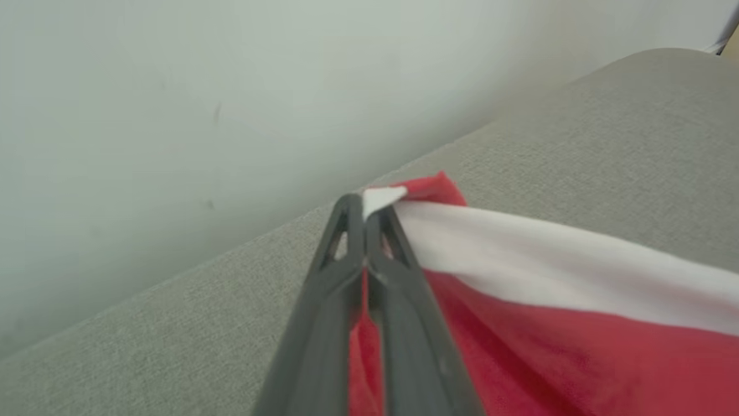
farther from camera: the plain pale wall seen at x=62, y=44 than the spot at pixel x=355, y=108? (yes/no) No.
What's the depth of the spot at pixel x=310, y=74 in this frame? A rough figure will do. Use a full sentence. Relative to the camera, the spot at pixel x=310, y=74 sits at a depth of 14 inches.
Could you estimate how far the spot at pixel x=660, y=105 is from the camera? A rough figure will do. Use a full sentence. The spot at pixel x=660, y=105 lies at roughly 14 inches from the camera.
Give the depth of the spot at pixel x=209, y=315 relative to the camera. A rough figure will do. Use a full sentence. In this image, the depth of the spot at pixel x=209, y=315 is roughly 7 inches.
